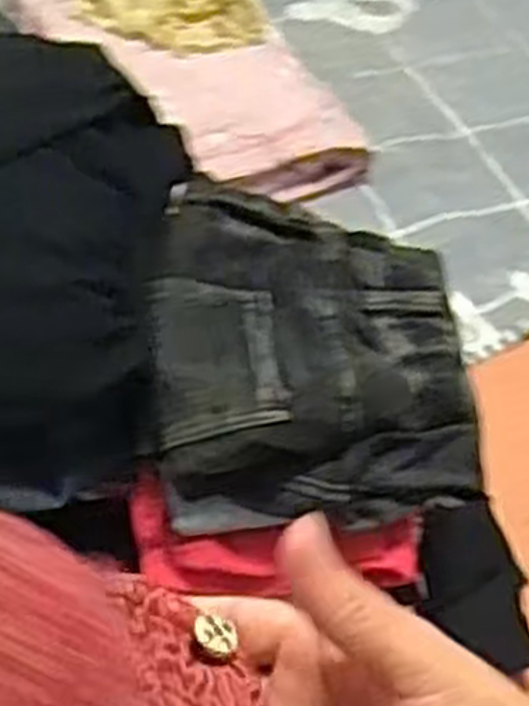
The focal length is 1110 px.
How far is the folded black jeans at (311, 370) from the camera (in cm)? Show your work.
Opposite edges: (269, 198), (271, 523)
True size ≈ 23.0 cm
Apparent size = √((271 − 269)² + (523 − 198)²) = 325 px
Distance = focal length × true size / apparent size = 1110 × 23.0 / 325 = 78.6 cm
